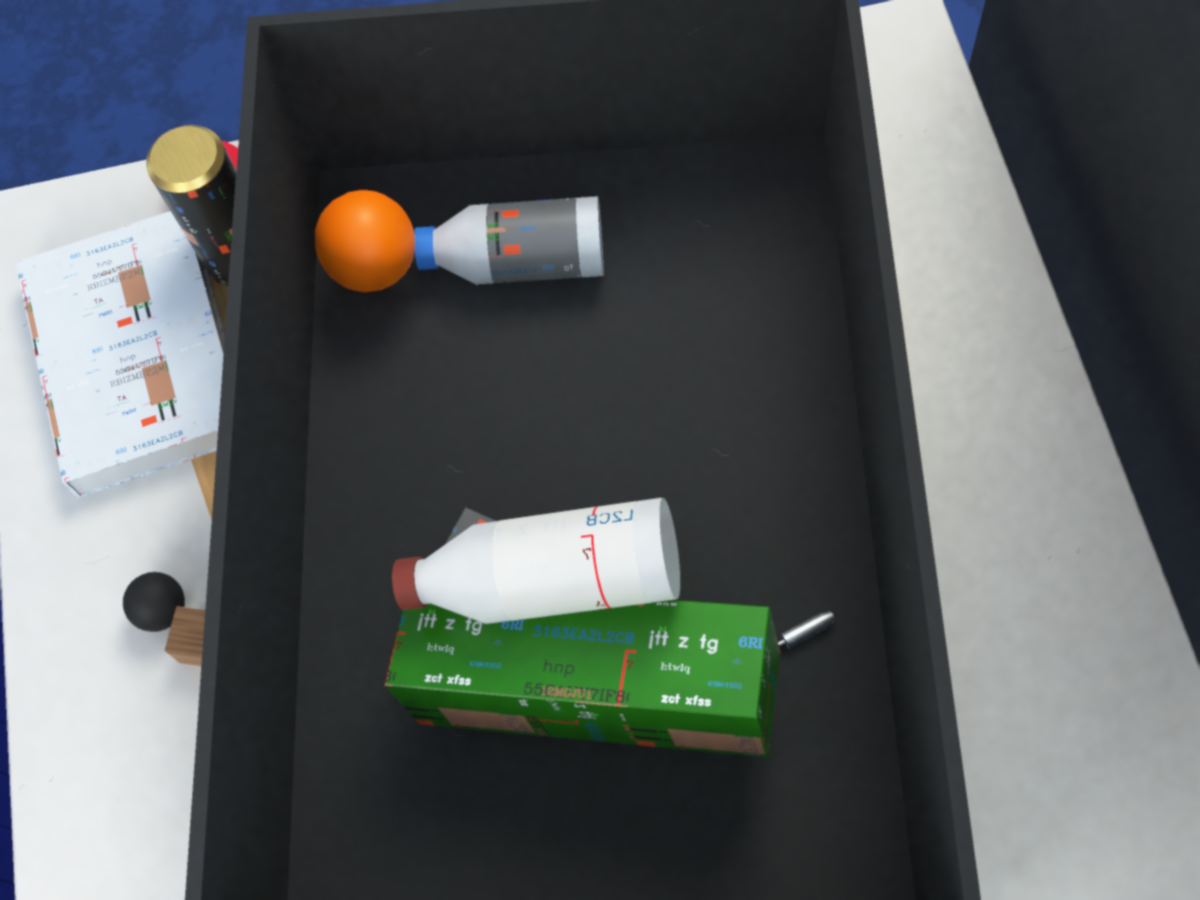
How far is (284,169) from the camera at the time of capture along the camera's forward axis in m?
1.019

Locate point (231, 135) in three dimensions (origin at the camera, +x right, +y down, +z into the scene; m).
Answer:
(-0.566, -0.483, 2.273)

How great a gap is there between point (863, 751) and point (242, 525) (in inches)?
15.98

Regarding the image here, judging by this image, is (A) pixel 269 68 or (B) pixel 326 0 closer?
(A) pixel 269 68

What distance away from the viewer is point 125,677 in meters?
0.982

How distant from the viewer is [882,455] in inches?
35.94

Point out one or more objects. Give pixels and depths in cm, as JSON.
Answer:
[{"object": "box", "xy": [597, 674], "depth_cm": 84.7}, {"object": "bottle", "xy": [549, 564], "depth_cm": 82.3}]

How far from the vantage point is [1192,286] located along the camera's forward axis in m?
0.940

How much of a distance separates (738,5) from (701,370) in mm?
246

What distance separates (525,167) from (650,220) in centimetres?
10.6

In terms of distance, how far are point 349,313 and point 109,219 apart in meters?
0.212

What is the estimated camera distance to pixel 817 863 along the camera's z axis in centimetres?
90.2

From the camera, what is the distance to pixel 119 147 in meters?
2.278

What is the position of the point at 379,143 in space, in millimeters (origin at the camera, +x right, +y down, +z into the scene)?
(-164, -228, 1100)

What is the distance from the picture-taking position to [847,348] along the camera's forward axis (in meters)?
1.039

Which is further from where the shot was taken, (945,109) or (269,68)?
(945,109)

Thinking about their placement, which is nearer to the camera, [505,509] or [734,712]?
[734,712]

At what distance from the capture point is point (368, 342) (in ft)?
3.499
